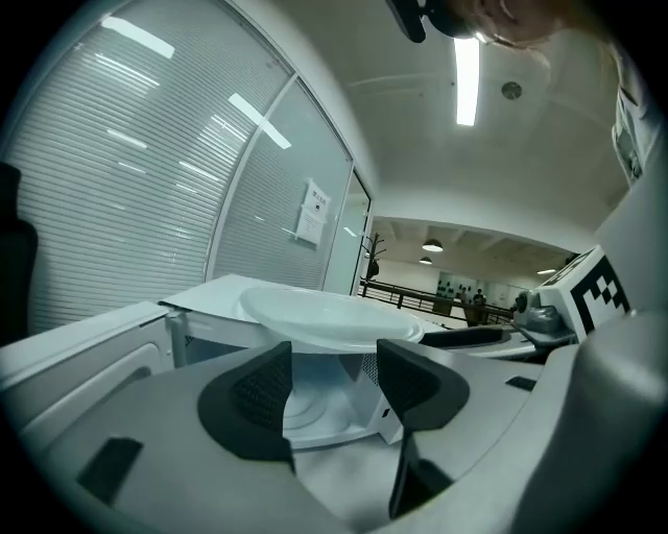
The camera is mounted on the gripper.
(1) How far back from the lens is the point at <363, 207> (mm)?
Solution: 2214 millimeters
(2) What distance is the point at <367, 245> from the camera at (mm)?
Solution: 2389 millimeters
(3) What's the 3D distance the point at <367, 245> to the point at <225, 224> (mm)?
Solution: 2012 millimeters
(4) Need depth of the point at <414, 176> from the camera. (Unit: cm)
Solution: 222.9 centimeters
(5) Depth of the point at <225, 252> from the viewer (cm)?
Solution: 68.8 centimeters
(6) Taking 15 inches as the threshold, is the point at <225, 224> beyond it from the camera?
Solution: yes
